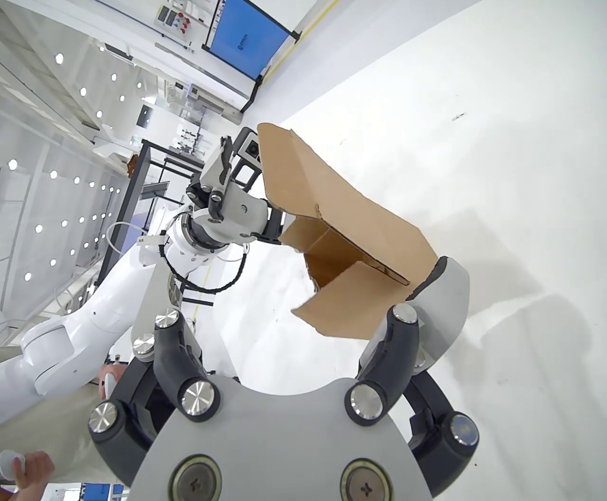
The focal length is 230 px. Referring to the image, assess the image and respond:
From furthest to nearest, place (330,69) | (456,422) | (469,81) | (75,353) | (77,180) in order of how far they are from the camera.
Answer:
1. (77,180)
2. (330,69)
3. (75,353)
4. (469,81)
5. (456,422)

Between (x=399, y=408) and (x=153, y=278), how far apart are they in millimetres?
213

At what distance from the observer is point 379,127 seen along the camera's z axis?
11.80 inches

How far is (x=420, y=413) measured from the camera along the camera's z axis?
7.3cm

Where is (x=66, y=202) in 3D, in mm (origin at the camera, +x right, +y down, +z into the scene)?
(-4356, -823, 4317)

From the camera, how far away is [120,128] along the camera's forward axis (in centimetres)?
411.5

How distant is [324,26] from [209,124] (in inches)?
97.39

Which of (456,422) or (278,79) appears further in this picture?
(278,79)

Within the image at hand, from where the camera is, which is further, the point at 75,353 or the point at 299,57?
the point at 299,57

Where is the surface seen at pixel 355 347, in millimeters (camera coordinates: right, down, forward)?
(70, 111, 239)

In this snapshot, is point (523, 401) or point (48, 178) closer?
point (523, 401)

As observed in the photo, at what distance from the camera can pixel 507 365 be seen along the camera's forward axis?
13.4 cm

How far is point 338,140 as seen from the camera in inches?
14.69

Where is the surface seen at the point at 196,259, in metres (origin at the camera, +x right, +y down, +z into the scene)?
(-0.126, 0.022, 0.310)

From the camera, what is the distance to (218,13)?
2628mm

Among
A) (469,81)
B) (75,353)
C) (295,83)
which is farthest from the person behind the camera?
(295,83)

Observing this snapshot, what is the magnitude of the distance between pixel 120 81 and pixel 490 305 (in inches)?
221.78

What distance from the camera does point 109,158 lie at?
4.332 m

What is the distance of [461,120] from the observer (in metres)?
0.204

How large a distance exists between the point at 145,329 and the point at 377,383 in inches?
3.26

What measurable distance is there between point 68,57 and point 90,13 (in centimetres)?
113.5

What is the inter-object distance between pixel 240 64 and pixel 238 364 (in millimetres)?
3955

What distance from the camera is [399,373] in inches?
2.40
